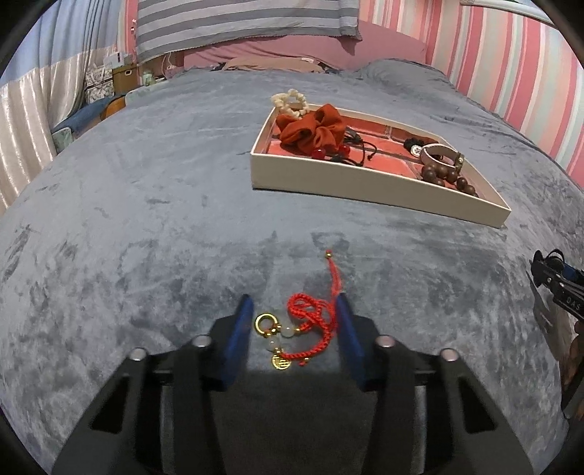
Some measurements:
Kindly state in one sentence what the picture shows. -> The picture shows a gripper above a red cord accessory on a grey bed cover, with an open box of small accessories further back.
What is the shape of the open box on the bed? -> The open box is rectangular.
Assess if pixel (x=159, y=351) is at a larger distance from the camera than the grey blanket at (x=145, y=219). Reply YES or NO. -> NO
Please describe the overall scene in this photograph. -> A robotic gripper with dark fingers is positioned over a bed covered in dark grey fabric, with a red cord accessory bearing gold-coloured pieces lying near its fingertips. Beyond it stands an open, pale-sided box holding several small items, including a bunched reddish-brown piece of fabric and dark beads. Striped fabric and folded bedding are visible towards the back.
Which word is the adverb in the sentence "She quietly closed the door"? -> The adverb is "quietly".
